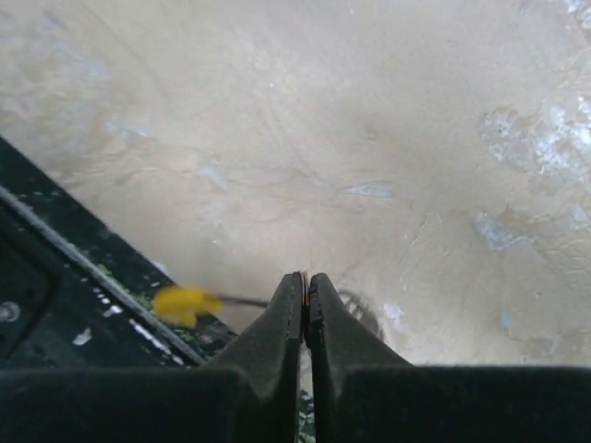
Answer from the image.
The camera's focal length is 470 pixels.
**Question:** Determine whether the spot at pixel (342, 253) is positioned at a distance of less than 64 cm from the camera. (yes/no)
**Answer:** Yes

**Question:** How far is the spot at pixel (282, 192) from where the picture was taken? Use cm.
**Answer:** The depth is 27.1 cm.

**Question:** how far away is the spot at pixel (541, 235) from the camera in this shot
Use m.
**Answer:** Around 0.242 m.

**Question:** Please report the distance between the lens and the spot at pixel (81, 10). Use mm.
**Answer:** Depth: 288 mm.

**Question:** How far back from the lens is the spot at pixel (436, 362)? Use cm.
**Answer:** I'd estimate 26.0 cm.

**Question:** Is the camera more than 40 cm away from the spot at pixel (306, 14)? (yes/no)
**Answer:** No

